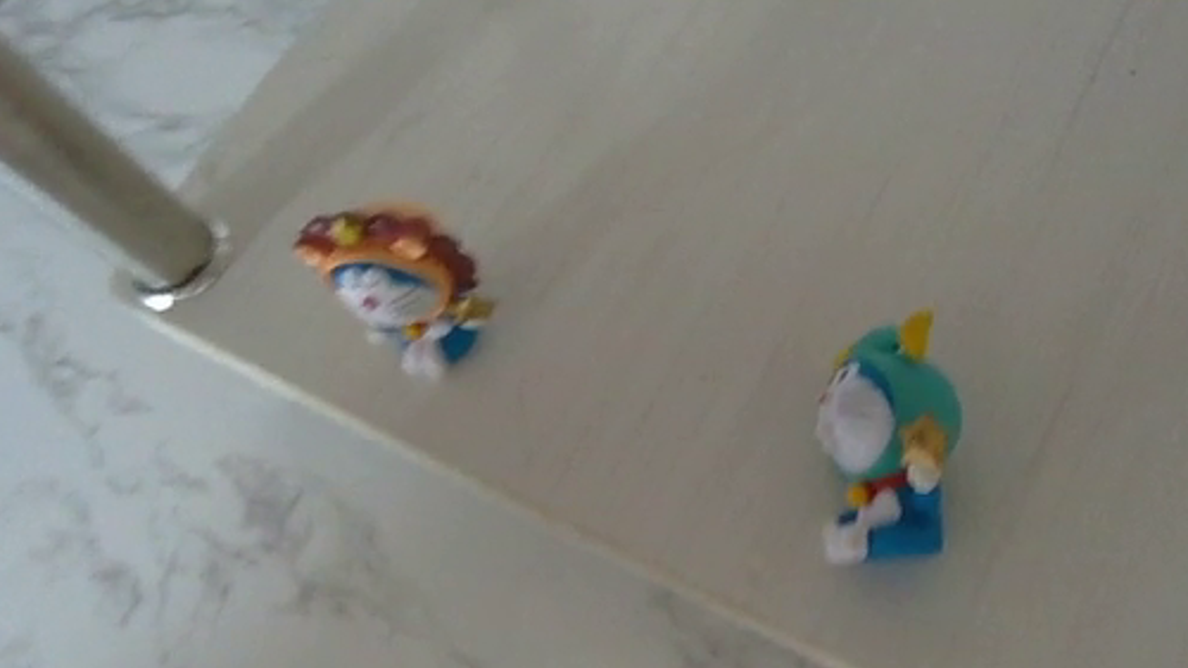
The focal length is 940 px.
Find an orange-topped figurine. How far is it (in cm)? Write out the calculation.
Position in the image: (390, 262)
Opposite edges: (359, 314), (446, 233)
Apparent size = sqrt((446 - 359)^2 + (314 - 233)^2) = 119 px
True size: about 2.7 cm
Distance = focal length * true size / apparent size = 940 * 2.7 / 119 = 21.3 cm
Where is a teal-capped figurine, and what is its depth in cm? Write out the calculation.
Position in the image: (887, 417)
Opposite edges: (883, 329), (898, 554)
Apparent size = sqrt((898 - 883)^2 + (554 - 329)^2) = 225 px
True size: about 4.6 cm
Distance = focal length * true size / apparent size = 940 * 4.6 / 225 = 19.2 cm
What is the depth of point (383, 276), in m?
0.204
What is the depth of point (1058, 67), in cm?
23.6
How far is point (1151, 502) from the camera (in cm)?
19.0
